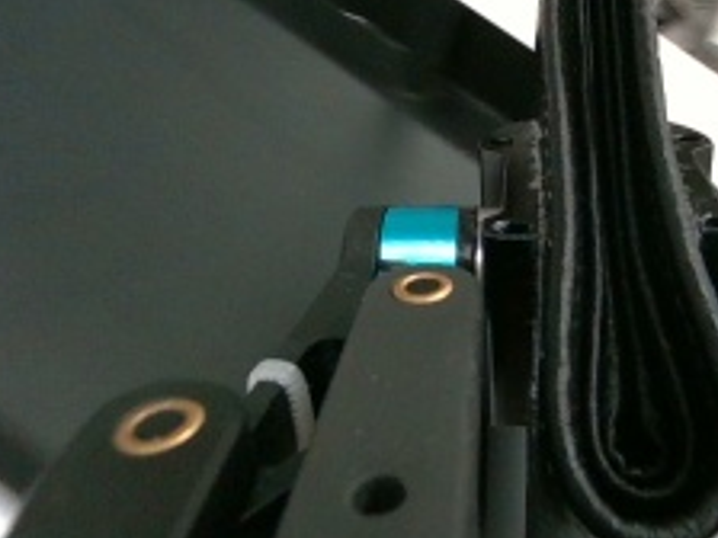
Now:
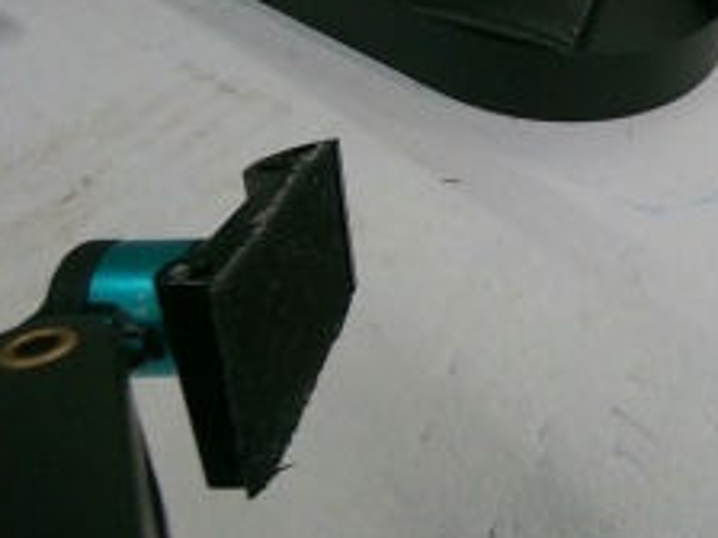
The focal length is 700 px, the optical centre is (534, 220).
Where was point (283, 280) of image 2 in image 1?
on the gripper
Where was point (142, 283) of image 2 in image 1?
on the gripper
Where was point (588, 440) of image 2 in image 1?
out of view
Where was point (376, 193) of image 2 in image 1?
out of view
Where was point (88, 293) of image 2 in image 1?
on the gripper
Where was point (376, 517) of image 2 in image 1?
out of view
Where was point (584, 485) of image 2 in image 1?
out of view
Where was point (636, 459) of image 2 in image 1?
out of view
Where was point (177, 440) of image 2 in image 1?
out of view
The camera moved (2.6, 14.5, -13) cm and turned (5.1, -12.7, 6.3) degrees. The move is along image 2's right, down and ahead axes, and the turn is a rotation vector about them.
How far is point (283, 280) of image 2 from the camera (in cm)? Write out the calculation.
In image 1: it moves with the camera, so can't triangulate
Estimated depth ≈ 8.7 cm
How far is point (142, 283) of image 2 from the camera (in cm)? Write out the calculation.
In image 1: it moves with the camera, so can't triangulate
Estimated depth ≈ 8.2 cm
